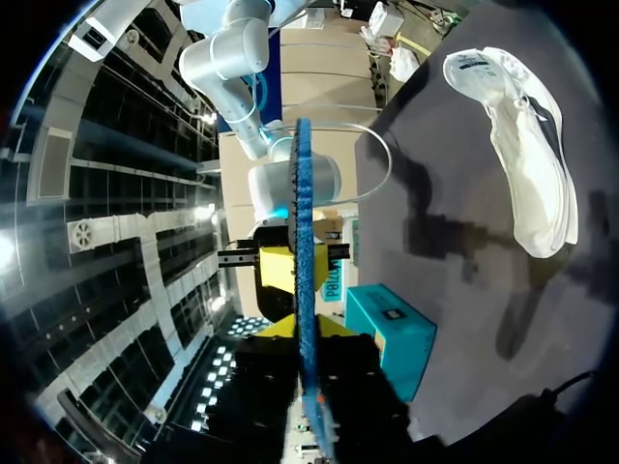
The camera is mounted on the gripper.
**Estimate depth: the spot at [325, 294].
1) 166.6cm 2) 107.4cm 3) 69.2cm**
1)

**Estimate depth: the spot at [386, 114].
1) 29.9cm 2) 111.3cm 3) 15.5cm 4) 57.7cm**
4)

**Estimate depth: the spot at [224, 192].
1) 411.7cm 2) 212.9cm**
2)

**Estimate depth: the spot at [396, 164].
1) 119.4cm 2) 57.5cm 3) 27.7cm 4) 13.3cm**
2)

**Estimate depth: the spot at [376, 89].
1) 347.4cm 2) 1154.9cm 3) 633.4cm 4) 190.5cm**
4)

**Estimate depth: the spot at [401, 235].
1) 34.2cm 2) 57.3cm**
2)

